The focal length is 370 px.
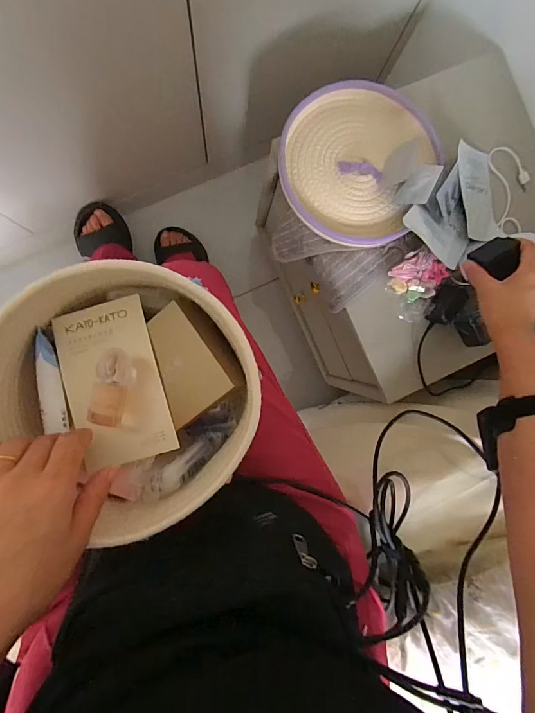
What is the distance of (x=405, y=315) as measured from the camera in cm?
50.9

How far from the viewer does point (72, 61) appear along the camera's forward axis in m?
0.613

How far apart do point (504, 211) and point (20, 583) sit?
68.6cm

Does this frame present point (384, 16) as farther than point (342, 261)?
Yes

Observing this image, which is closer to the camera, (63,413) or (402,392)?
(63,413)

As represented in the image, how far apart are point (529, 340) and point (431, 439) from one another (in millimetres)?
165

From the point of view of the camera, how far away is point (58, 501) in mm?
234

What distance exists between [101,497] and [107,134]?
717mm

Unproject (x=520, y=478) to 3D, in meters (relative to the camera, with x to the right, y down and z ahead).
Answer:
(0.210, 0.102, 0.311)

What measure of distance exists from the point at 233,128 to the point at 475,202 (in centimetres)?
46.6

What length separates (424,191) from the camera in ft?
1.577

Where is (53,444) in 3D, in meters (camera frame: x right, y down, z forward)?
(-0.152, 0.063, 0.265)

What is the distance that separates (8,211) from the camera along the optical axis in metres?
0.713

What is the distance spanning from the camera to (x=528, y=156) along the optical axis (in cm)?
55.9

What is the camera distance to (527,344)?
0.383 metres

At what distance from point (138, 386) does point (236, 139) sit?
25.43 inches

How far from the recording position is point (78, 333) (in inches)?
12.99

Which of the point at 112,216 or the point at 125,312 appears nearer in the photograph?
the point at 125,312

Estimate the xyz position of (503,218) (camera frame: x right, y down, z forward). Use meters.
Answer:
(0.347, -0.203, 0.550)

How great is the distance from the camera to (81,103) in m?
0.667

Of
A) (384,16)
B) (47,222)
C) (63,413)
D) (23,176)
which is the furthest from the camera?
(47,222)

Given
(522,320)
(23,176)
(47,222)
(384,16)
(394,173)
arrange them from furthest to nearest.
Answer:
(47,222) > (23,176) > (384,16) > (394,173) > (522,320)

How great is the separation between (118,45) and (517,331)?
2.464 ft
